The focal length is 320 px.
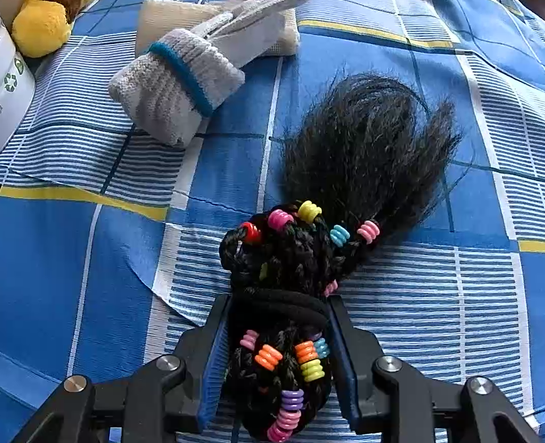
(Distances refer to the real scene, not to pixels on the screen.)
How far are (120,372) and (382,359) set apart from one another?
102mm

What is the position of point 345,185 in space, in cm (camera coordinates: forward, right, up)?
(11.1, 2.6, 1.3)

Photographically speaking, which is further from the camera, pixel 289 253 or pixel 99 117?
pixel 99 117

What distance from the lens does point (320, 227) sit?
10.2cm

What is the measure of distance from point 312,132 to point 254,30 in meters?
0.067

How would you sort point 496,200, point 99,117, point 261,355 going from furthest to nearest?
point 99,117 → point 496,200 → point 261,355

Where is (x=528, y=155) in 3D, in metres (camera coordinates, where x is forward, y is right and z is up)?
(0.154, 0.170, 0.044)

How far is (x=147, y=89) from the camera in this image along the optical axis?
129 mm

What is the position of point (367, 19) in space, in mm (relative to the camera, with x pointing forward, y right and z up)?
(202, 74, 159)

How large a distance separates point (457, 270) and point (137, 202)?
0.156 meters

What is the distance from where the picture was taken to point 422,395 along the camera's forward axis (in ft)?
0.202

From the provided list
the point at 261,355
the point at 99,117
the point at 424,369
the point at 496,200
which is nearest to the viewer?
the point at 261,355

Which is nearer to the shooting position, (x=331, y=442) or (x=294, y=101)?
(x=331, y=442)

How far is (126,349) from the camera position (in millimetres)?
113

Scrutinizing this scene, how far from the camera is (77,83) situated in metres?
0.178

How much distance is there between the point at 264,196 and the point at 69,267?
0.330 feet

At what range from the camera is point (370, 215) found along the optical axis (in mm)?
109

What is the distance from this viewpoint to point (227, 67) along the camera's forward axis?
13.3cm

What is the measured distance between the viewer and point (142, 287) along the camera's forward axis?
125 millimetres

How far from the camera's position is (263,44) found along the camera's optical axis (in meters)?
0.150

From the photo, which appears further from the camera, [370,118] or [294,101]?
[294,101]

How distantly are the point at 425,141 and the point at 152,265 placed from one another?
0.127 meters
